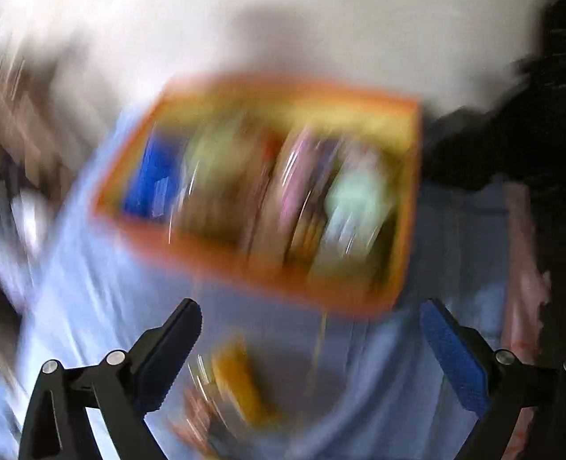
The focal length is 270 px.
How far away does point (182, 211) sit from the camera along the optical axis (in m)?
0.274

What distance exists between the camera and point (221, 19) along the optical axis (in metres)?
0.290

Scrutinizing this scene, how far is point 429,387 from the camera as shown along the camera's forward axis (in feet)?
0.734

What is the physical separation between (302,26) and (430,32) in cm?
16.4

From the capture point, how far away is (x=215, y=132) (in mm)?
285

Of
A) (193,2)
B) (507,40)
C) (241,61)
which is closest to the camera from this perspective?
(507,40)

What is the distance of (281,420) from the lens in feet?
0.773

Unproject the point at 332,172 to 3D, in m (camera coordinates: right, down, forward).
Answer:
(0.049, -0.059, 0.270)

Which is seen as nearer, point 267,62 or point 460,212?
point 460,212

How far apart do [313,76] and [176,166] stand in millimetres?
232

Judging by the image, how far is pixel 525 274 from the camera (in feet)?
0.800

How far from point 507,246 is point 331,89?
0.991ft

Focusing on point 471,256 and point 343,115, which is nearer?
point 471,256

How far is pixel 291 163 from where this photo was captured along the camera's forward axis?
0.278m

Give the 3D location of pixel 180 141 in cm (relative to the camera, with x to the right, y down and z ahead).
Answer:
(-12.6, -10.5, 30.3)

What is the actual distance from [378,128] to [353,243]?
0.166m

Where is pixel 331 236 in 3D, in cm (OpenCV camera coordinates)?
(4.6, 0.6, 25.7)

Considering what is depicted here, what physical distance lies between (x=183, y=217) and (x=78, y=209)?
12.11 inches

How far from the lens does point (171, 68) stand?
0.388 m

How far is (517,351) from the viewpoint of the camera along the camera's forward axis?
0.210m

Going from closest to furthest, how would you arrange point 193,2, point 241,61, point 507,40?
point 507,40
point 193,2
point 241,61

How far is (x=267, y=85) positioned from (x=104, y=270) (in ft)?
1.137

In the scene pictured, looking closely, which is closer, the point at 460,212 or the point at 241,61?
the point at 460,212
